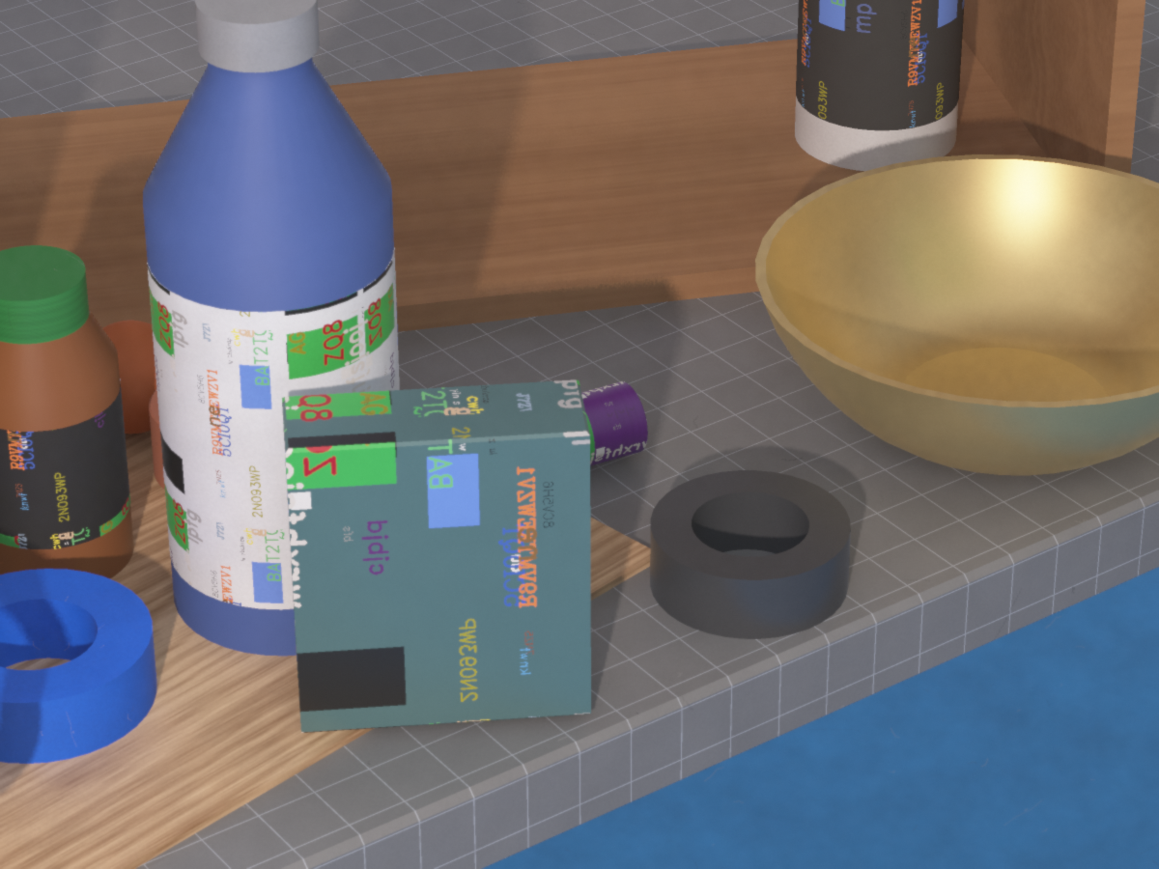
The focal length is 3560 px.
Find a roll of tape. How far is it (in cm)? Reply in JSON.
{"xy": [745, 582], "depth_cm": 94.2}
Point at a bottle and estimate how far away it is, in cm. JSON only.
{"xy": [258, 303], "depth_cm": 88.5}
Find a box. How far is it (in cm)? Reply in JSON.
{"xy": [439, 554], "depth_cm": 88.7}
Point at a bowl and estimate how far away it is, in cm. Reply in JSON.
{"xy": [977, 308], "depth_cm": 108.2}
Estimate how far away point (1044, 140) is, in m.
1.169
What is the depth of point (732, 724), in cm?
94.4
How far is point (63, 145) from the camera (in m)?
1.178
